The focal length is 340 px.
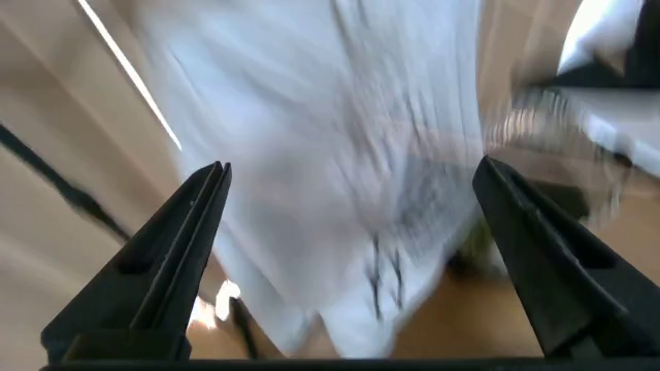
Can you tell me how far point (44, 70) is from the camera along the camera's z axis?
58.8 centimetres

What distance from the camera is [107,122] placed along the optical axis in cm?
69.1

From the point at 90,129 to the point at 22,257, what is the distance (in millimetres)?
346

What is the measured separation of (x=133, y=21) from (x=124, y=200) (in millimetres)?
433

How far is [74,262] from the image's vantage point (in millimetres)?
834

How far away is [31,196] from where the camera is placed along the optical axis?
69.8 centimetres

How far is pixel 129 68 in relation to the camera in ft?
1.97

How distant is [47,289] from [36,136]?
0.49 meters

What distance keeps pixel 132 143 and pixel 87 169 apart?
103 mm

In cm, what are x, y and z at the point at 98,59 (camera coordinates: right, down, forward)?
(-39.6, -22.0, 57.9)

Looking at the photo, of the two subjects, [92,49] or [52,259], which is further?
[52,259]

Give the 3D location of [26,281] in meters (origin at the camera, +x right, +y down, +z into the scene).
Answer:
(-0.745, 0.237, 0.827)

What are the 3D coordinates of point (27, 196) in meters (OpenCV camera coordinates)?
(-0.620, 0.021, 0.691)

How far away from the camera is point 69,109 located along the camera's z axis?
0.64 meters

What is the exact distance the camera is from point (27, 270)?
0.80 meters

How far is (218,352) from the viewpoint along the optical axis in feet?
3.85

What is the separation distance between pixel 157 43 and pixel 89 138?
0.27 metres

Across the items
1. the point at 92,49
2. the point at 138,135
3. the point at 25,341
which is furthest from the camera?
the point at 25,341

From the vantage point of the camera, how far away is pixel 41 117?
0.60 m

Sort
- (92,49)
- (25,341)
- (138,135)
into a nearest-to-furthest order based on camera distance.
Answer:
(92,49) < (138,135) < (25,341)

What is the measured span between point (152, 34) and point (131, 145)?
0.27 meters
